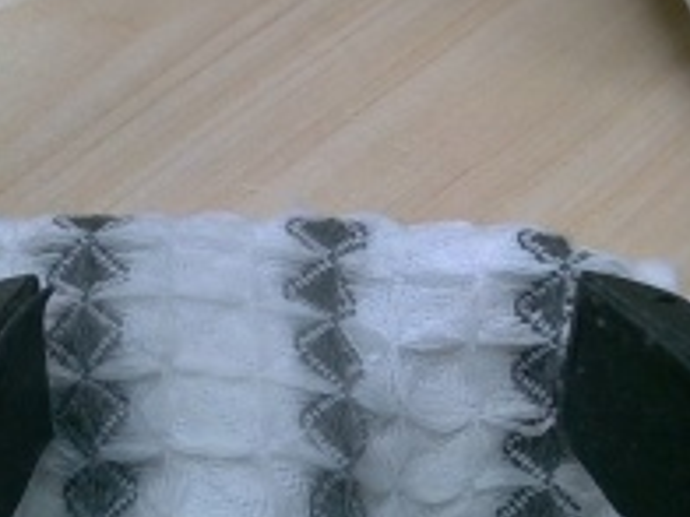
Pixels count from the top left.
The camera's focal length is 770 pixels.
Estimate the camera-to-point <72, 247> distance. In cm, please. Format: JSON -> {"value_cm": 11.5}
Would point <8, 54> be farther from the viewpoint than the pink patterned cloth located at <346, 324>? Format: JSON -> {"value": null}
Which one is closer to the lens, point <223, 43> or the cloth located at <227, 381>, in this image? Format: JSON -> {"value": "cloth located at <227, 381>"}
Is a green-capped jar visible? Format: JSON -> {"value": false}
